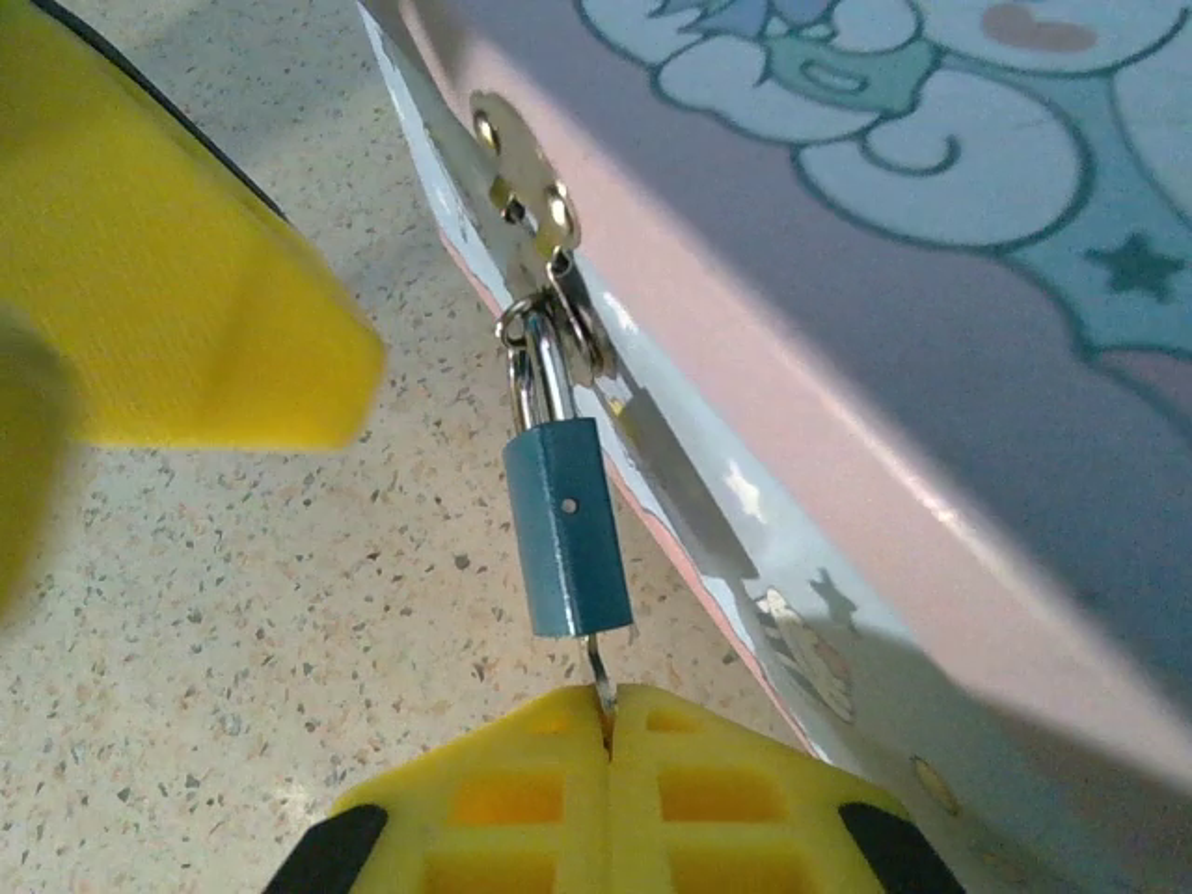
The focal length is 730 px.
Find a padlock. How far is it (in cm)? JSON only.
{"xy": [578, 595], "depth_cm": 7.9}
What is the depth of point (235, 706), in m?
0.161
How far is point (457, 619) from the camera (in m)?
0.155
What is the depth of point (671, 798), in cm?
7.0
